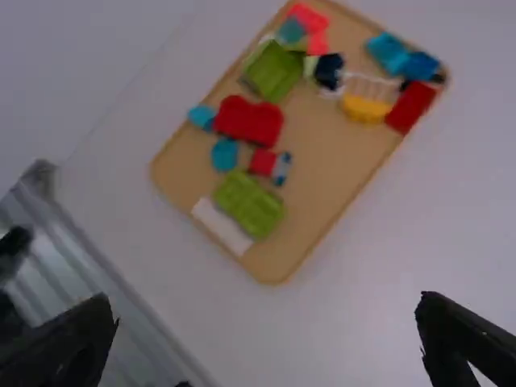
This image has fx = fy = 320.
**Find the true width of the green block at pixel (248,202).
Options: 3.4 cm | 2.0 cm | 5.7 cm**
5.7 cm

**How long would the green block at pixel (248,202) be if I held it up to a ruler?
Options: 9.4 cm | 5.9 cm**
9.4 cm

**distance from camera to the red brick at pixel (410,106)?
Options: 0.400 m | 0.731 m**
0.400 m

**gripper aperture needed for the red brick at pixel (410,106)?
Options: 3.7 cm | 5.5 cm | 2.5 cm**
3.7 cm

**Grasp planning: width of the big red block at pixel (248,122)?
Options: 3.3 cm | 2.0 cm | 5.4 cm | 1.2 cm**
5.4 cm

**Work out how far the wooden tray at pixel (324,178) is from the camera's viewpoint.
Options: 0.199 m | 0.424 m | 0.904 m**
0.424 m

